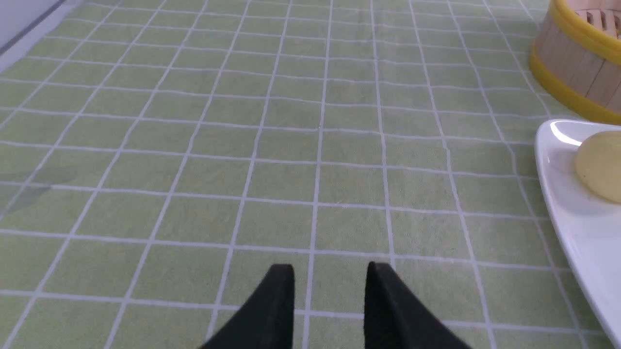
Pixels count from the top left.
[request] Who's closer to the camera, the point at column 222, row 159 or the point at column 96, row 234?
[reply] the point at column 96, row 234
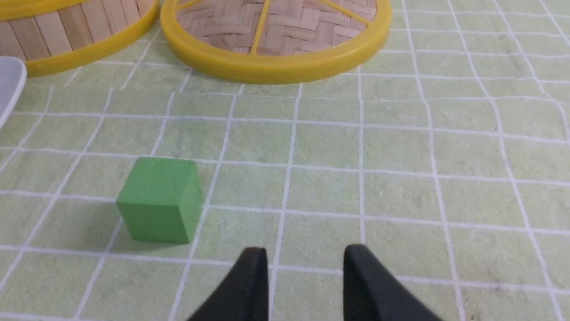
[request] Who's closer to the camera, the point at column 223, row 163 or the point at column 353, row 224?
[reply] the point at column 353, row 224
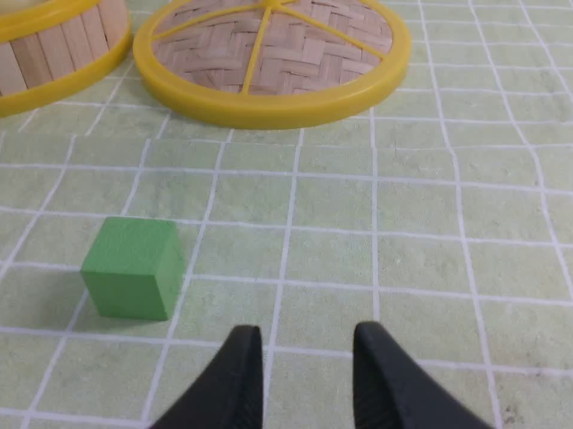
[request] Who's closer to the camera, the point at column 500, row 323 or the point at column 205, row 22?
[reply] the point at column 500, row 323
